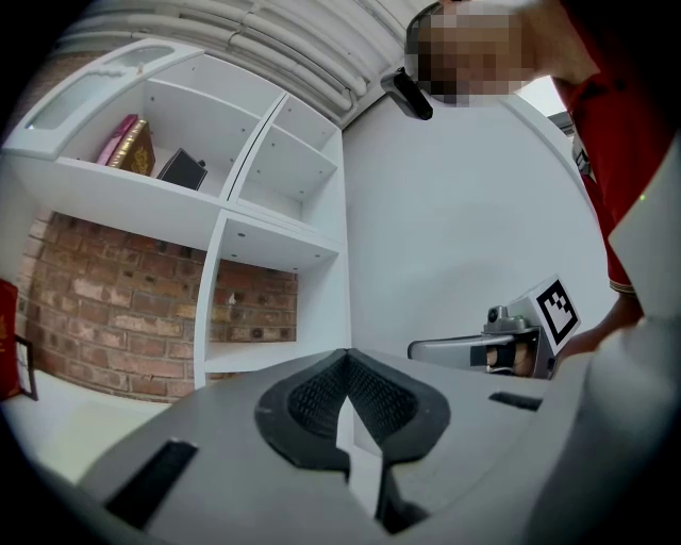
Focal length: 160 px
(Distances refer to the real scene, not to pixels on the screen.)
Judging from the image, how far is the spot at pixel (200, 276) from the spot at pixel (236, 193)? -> 0.333 meters
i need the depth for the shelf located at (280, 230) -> 0.305 meters
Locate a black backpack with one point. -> I can't find the black backpack in this picture.
